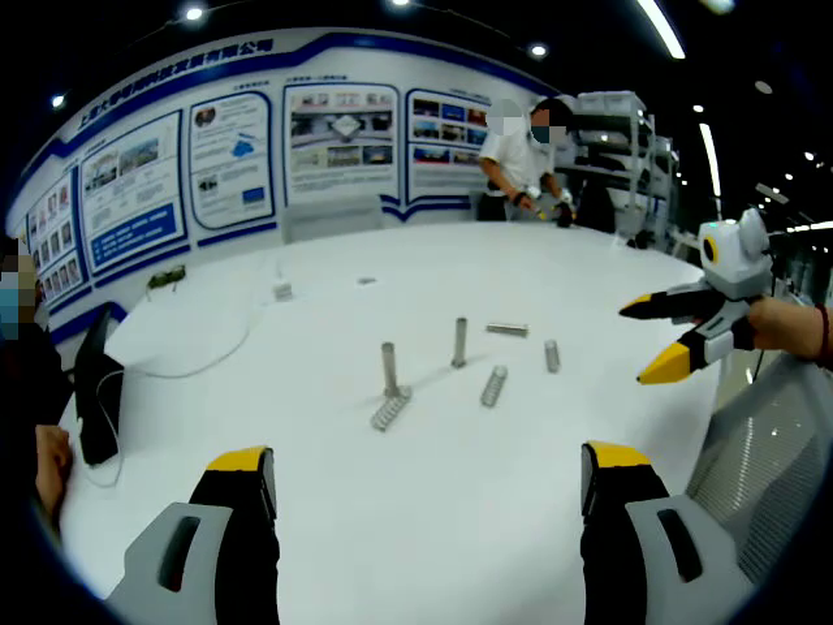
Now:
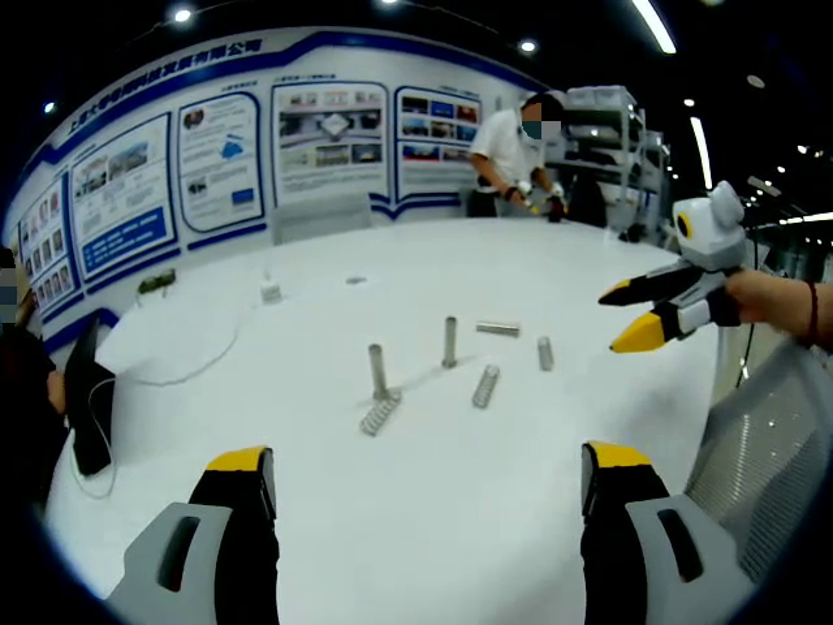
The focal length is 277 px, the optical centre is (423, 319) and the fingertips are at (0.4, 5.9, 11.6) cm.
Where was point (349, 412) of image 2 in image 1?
[359, 408]
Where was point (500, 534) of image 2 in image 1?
[505, 532]
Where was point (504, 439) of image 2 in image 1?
[510, 438]
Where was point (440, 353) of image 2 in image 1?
[450, 353]
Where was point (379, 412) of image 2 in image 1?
[390, 409]
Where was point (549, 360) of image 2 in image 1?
[556, 361]
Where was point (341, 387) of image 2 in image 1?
[351, 384]
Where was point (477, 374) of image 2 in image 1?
[485, 374]
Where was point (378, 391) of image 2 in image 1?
[388, 388]
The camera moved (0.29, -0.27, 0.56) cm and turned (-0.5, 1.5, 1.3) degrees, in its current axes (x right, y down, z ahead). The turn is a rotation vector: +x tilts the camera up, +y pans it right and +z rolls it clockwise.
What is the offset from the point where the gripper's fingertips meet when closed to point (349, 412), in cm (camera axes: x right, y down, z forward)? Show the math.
Match in image 1: (359, 408)
Lens distortion: small
With the camera's turn undone = (359, 408) rotated by (0.5, -1.5, -1.3) degrees = (354, 407)
Shift in x = 354 - 349 = 5 px, too small to triangulate
Estimated depth: about 24.4 cm
Right of the camera: about -6.9 cm
Down from the camera: about 8.7 cm
Offset = (right, down, depth) - fingertips = (-6.9, 8.7, 24.4) - (0.4, 5.9, 11.6) = (-7.3, 2.8, 12.8) cm
Between the fingers? no
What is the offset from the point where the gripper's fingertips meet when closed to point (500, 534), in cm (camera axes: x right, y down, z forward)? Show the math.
Match in image 1: (505, 532)
Lens distortion: too large to triangulate
Estimated depth: about 13.7 cm
Right of the camera: about 5.1 cm
Down from the camera: about 14.2 cm
Offset = (right, down, depth) - fingertips = (5.1, 14.2, 13.7) - (0.4, 5.9, 11.6) = (4.7, 8.3, 2.1) cm
Between the fingers? no
